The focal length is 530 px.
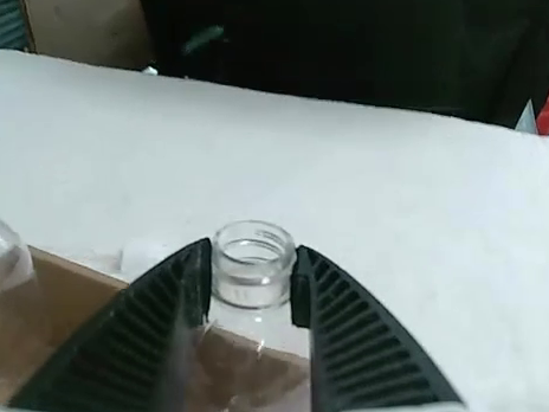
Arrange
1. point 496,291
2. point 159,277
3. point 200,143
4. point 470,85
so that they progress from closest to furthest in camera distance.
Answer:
point 159,277 → point 496,291 → point 200,143 → point 470,85

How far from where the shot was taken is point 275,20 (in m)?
0.501

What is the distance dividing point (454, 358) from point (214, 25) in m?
0.404

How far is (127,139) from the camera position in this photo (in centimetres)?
39.6

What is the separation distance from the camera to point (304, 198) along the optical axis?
0.348 metres

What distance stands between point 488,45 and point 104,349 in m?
0.484

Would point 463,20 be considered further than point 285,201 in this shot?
Yes

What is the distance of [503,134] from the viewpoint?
434 mm

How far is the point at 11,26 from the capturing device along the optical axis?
43.20 inches

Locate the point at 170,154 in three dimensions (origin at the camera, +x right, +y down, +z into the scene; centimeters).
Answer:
(-7.4, -3.7, 38.2)

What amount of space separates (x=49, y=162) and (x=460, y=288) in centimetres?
27.5

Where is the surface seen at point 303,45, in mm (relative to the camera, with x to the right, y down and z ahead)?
(28, -155, 514)

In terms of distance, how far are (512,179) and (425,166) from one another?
0.061m

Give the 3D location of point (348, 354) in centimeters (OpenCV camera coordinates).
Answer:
(1.3, 2.7, 9.7)

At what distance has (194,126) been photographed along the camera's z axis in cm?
41.9

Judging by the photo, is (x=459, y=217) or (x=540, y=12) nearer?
(x=459, y=217)

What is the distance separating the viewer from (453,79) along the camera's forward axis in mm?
522

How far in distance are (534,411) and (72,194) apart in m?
0.277

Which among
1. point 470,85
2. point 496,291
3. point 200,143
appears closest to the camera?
point 496,291

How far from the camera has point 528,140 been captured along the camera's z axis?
16.91 inches

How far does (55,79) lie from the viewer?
0.472 m

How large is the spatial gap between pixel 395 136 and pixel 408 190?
74 mm
